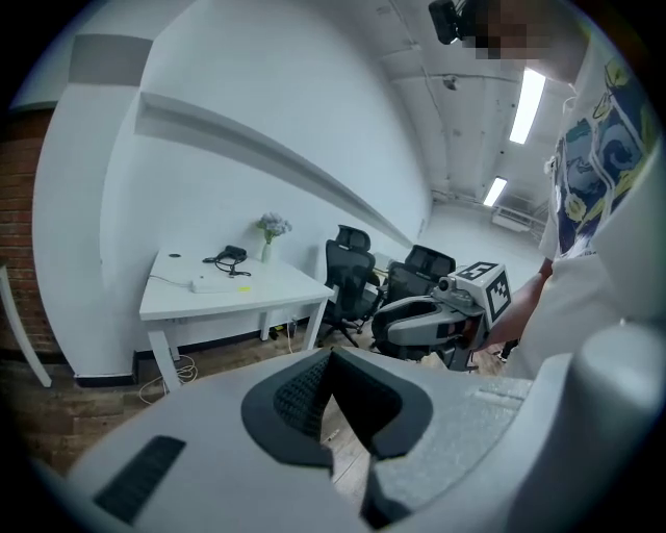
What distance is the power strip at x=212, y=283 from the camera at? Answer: Depth: 20.2 in.
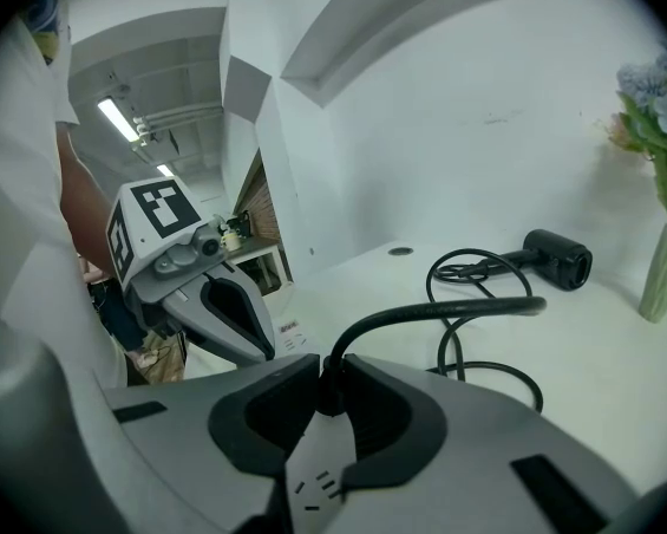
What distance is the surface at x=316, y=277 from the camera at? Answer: Depth: 17.0 in.
